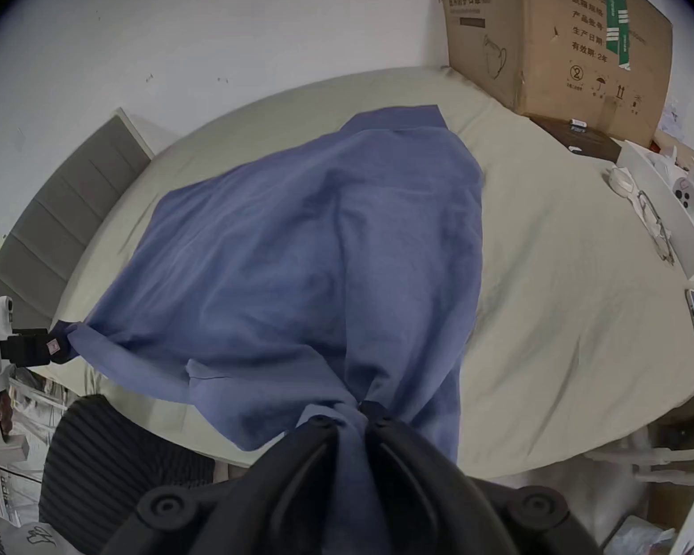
What's the z-distance of the point at (426, 124) from the camera? Measure in centimeters.
=> That's 33.9 cm.
Find the distance between the point at (522, 447) and the camera. Measure in centimeters.
=> The camera is 12.8 cm from the point at (522, 447).
Along the viewing direction, how far away is the point at (377, 166)? Measure in centimeters.
=> About 28.4 cm from the camera.
The point at (468, 356) closer than 7.9 cm to the lens? Answer yes or no.
=> No
Please verify whether the lens is less than 40 cm from the point at (447, 218). Answer yes or no.
=> Yes
From the viewpoint of this shot, is the point at (324, 231) under 46 cm away? Answer yes or no.
=> Yes
How far from the point at (426, 124) is the point at (377, 166)? Measure in centimeters.
=> Best guess: 15.0 cm.
Checking: how far is the point at (151, 156) from my camera right now? Measure in centimeters.
=> Around 101.2 cm.
